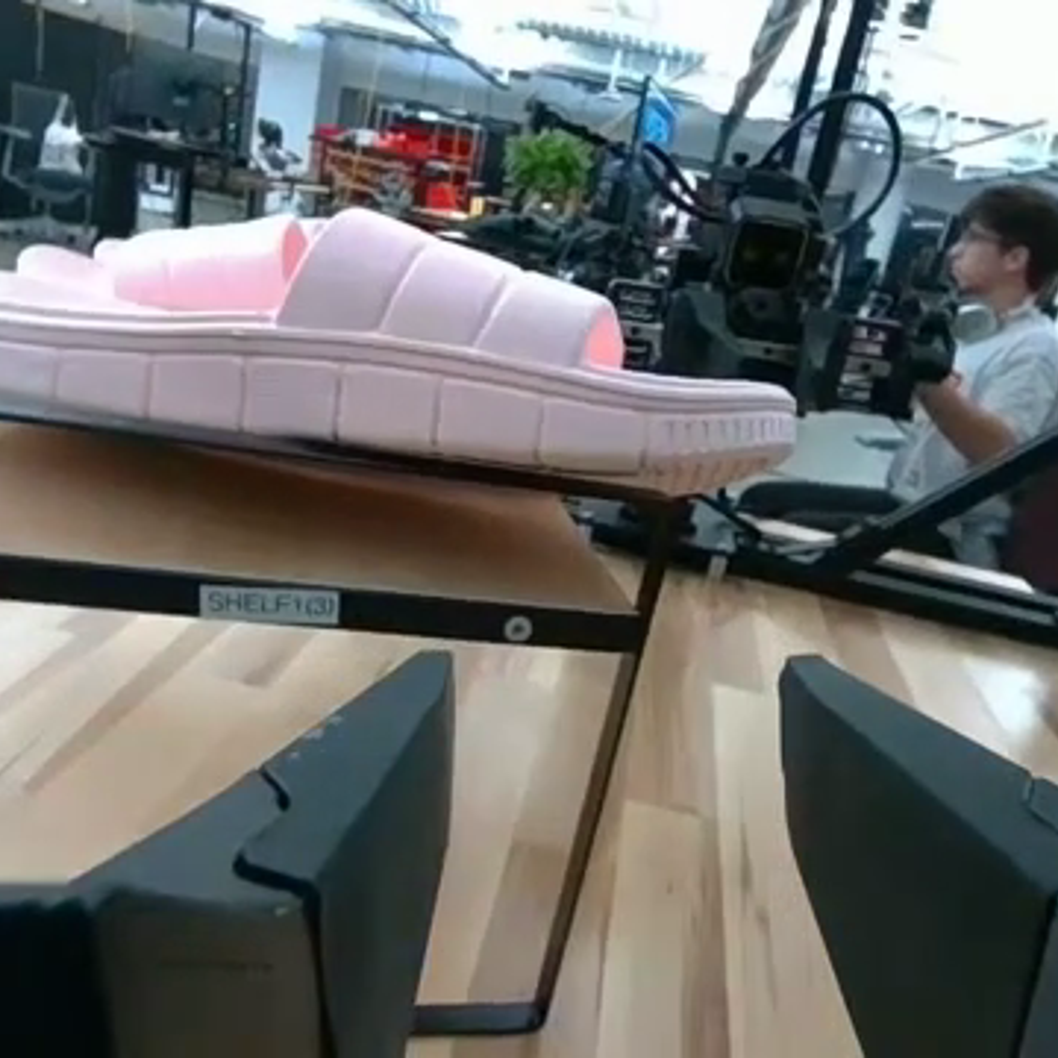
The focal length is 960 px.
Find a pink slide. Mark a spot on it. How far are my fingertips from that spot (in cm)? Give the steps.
Where the fingertips would meet: pixel (632, 702), depth ≈ 11.0 cm
Pink slide: pixel (339, 327), depth ≈ 22.3 cm
Ahead = object depth - fingertip depth = 22.3 - 11.0 = 11.3 cm
Right of the fingertips ≈ -5.8 cm
Down from the fingertips ≈ -6.8 cm
Total distance = √(ahead² + right² + down²) = √(11.3² + (-5.8)² + (-6.8)²) = 14.4 cm
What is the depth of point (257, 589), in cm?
23.1
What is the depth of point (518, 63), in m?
4.573
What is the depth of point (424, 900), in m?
0.090
